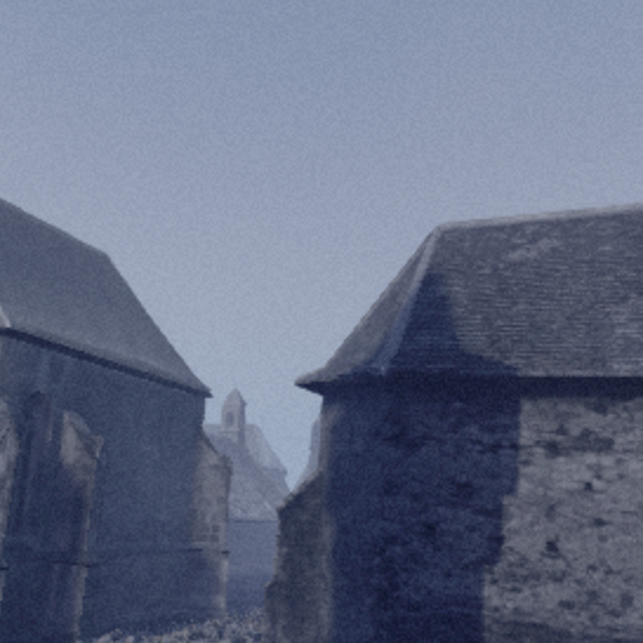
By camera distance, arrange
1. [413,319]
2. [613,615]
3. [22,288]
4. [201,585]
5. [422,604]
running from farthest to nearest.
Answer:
[201,585]
[22,288]
[413,319]
[422,604]
[613,615]

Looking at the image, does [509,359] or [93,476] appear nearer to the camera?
[509,359]

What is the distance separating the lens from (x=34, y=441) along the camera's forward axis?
733 inches

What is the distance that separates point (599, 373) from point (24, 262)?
48.8 feet

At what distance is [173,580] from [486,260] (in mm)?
13926

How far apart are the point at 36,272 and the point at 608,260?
583 inches

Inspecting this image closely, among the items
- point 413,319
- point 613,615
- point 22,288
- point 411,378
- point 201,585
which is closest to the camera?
point 613,615

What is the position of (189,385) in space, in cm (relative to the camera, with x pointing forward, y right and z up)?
(2519, -457, -217)

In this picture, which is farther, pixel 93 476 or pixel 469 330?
pixel 93 476

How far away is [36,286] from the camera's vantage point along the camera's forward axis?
20.2 metres

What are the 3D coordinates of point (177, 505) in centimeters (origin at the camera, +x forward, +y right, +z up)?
(2446, -483, -606)

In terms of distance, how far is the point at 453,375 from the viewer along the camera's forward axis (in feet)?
52.3

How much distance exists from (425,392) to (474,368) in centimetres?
129

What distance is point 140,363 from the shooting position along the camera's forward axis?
74.6ft

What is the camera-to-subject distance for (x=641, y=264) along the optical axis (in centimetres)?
1749

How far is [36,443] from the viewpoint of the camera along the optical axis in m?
18.6

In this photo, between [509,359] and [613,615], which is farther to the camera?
[509,359]

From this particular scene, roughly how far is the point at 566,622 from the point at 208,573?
13.4 meters

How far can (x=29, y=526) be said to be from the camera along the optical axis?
59.8 feet

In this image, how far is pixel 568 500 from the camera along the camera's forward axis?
1519 centimetres

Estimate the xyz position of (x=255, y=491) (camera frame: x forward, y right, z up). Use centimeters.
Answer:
(5703, -527, -1284)

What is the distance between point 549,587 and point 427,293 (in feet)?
22.8

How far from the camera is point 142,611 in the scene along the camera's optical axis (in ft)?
73.0
